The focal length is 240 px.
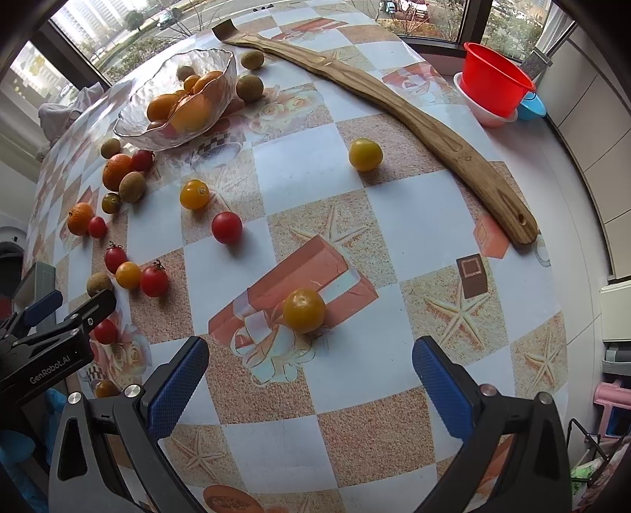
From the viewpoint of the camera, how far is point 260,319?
14.0 cm

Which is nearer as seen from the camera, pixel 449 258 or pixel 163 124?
pixel 449 258

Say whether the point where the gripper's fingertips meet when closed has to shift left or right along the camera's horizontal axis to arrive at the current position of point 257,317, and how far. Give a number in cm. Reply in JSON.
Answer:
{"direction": "left", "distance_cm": 3.2}

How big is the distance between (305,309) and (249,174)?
0.347ft

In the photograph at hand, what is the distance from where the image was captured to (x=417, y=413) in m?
0.116

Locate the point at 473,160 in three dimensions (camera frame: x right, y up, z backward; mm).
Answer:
(115, 76, -128)

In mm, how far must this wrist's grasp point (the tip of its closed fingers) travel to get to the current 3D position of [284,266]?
45

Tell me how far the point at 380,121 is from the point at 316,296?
0.142 metres

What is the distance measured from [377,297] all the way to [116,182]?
0.244 m

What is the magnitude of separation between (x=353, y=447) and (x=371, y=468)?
0.074 ft

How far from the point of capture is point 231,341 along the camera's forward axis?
140 mm

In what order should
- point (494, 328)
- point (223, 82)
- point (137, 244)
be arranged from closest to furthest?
point (494, 328) < point (223, 82) < point (137, 244)

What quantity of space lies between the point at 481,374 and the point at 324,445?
107mm

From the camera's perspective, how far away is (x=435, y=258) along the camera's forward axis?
0.434 feet

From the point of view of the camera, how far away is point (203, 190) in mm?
151

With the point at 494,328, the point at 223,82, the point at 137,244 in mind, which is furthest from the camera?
the point at 137,244

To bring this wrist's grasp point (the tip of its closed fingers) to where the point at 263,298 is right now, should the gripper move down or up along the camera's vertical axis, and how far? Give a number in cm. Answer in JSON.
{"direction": "up", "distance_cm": 1.9}

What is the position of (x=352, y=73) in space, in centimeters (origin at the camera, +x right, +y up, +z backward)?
(3.8, 17.0, -15.7)

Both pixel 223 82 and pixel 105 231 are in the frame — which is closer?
pixel 223 82

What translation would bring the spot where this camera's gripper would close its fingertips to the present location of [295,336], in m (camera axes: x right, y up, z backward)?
(-0.009, -0.002, -0.006)

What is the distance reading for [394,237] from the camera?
0.454 feet

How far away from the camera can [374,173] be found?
148mm

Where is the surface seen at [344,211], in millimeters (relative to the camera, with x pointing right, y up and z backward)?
(22, 36, -146)

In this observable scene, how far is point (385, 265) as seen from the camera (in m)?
0.136

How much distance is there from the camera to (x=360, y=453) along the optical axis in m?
0.116

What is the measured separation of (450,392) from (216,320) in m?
0.134
